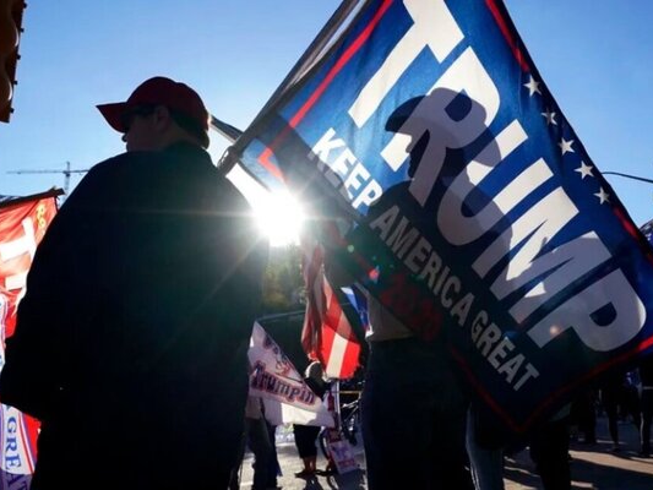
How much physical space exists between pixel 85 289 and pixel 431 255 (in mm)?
1636

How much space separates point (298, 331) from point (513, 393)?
3217 centimetres

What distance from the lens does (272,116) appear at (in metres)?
2.93

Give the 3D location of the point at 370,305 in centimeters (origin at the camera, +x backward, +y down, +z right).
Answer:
(-297, 27, 20)

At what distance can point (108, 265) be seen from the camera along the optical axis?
1.65 meters

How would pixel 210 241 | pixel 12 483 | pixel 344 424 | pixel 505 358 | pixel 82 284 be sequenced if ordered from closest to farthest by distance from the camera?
pixel 82 284, pixel 210 241, pixel 505 358, pixel 12 483, pixel 344 424

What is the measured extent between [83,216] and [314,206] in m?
1.30

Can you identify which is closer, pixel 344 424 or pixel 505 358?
pixel 505 358

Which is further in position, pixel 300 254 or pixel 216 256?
pixel 300 254

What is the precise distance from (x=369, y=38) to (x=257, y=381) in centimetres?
434

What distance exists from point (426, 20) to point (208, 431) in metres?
2.18

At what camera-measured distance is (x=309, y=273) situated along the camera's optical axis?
3655mm

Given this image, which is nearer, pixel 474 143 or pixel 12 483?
pixel 474 143

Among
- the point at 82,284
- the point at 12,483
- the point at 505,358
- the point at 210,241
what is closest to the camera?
the point at 82,284

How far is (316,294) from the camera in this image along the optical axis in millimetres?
3828

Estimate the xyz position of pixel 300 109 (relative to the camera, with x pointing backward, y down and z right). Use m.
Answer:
(-2.98, -0.60, -0.12)

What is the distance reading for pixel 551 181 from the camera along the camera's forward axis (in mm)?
3069

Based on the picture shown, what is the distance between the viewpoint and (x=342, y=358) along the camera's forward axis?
4.83 metres

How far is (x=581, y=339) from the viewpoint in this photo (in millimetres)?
2964

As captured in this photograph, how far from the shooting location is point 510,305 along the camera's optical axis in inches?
115

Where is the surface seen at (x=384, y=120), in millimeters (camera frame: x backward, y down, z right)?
(-3060, -568, 262)

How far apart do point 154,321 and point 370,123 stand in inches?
66.1

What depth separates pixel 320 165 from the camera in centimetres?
297
